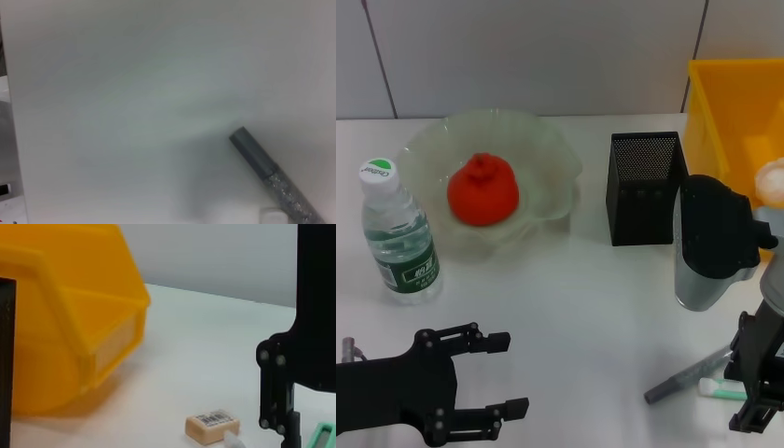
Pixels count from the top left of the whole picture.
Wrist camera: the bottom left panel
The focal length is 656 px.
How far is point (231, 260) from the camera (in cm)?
86.2
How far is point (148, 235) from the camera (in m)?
0.870
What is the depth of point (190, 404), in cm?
50.9
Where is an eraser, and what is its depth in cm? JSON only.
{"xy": [213, 429], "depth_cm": 44.6}
